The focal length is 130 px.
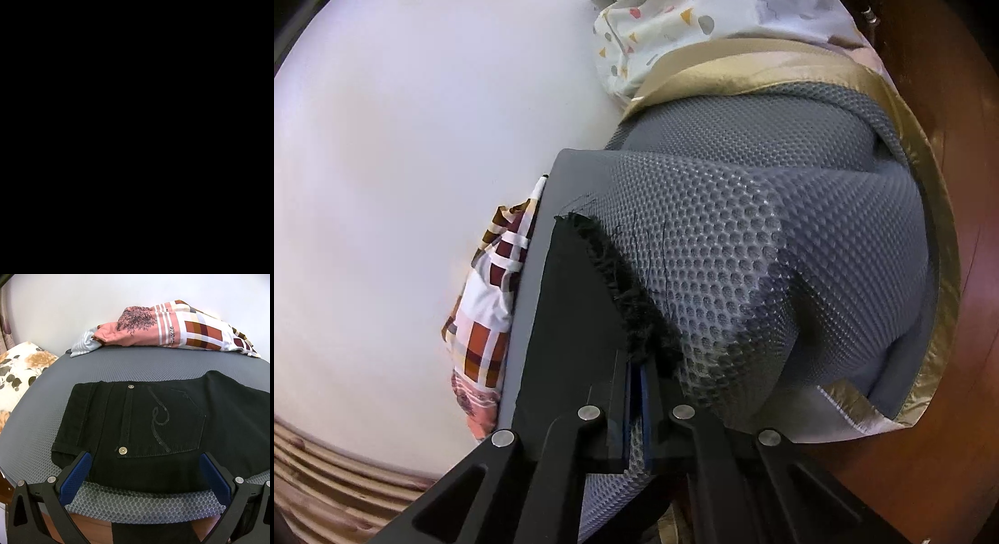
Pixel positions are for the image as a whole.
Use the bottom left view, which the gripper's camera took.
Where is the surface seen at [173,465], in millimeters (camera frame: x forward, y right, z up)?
(139, 46, -68)

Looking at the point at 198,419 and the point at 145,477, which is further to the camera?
the point at 198,419

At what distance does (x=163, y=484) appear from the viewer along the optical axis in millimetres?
127

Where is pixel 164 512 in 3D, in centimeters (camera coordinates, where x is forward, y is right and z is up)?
(11.2, 3.3, -12.3)

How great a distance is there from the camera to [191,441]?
6.16 inches

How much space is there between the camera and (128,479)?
0.13 meters

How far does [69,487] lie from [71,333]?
773mm

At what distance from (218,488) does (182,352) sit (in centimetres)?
45.7

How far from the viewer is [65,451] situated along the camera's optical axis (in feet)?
0.47

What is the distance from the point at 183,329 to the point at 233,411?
1.167 ft

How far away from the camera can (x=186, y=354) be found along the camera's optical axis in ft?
1.31

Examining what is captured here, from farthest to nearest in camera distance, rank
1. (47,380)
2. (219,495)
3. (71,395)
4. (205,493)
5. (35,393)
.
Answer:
(47,380) > (35,393) > (71,395) > (205,493) > (219,495)

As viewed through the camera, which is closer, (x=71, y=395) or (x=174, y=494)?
(x=174, y=494)

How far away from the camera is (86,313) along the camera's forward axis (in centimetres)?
49.9

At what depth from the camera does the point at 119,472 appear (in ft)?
0.45

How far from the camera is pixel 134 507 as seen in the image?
0.399ft

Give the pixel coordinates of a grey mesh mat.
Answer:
(144, 371)

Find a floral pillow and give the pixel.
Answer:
(5, 390)

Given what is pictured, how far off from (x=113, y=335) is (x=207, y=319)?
0.41 meters
